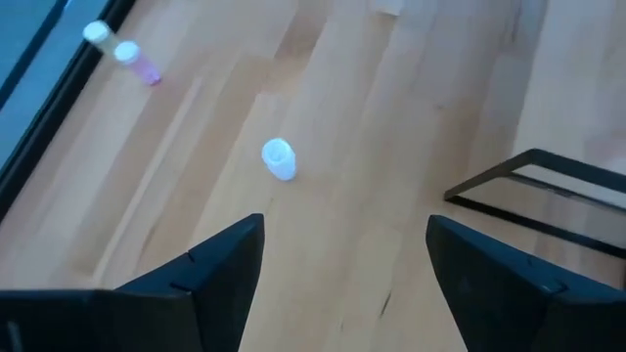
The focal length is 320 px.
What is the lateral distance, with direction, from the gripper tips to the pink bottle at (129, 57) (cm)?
Left by 23.7 cm
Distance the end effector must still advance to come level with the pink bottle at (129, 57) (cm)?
Approx. 31.1 cm
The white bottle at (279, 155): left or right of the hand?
Left
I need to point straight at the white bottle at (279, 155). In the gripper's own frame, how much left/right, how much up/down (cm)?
Left by 5.1 cm, then down by 3.9 cm
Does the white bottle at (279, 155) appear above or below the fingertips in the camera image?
Above
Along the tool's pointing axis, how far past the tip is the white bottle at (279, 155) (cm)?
Approx. 23.7 cm
